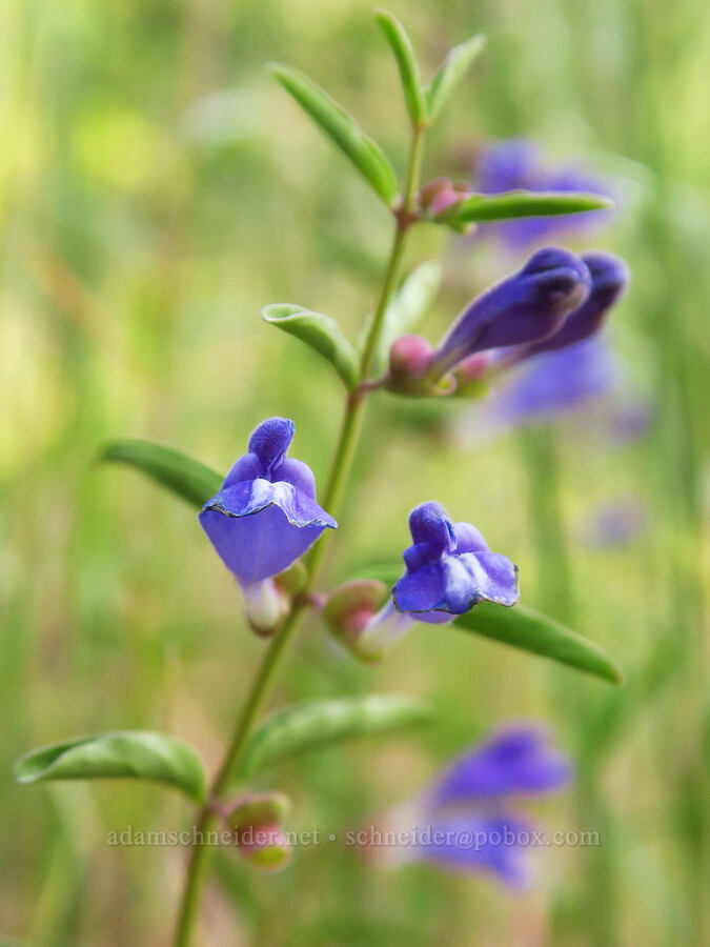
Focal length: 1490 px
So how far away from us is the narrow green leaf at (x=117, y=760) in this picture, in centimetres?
approximately 14.3 cm

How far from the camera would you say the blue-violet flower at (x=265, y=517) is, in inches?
approximately 5.3 in

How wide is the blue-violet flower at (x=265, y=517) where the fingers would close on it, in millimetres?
approximately 12 mm

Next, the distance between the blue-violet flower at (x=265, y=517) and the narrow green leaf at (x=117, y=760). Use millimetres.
approximately 29 mm

